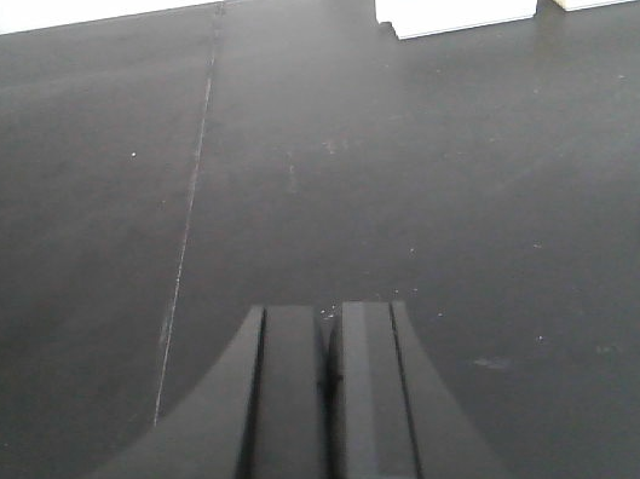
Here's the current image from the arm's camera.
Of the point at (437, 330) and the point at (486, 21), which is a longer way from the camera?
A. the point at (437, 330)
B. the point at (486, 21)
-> B.
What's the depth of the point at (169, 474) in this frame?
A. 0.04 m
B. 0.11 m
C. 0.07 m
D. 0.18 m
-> C.
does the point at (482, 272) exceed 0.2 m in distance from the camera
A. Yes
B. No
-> A.
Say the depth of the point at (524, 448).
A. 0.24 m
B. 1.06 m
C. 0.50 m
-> A.
